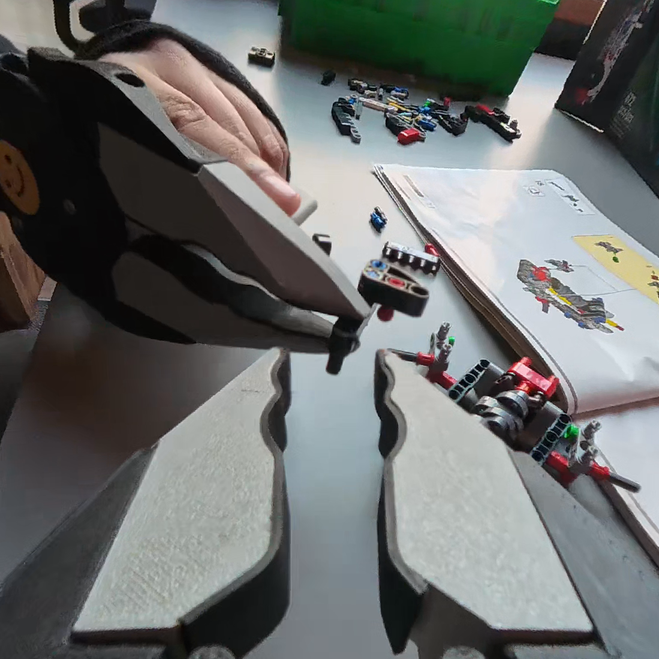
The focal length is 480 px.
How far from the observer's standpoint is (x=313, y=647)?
150 millimetres

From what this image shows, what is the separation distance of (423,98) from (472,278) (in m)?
0.328

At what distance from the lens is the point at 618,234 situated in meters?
0.416

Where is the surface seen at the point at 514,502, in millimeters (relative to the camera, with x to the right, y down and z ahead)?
(32, 30, 79)

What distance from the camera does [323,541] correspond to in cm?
17.9

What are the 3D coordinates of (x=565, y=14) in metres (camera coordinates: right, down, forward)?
(0.348, -0.448, 0.783)

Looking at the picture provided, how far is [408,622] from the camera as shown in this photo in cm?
6.9

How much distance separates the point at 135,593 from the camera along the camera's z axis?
0.206 ft

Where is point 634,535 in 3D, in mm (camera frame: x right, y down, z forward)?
(140, 96, 207)

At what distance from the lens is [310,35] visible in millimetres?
588

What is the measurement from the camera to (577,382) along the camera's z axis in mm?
249

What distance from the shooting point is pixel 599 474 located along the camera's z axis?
209 millimetres

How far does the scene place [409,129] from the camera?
474 millimetres

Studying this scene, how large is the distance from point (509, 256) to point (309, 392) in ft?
0.637
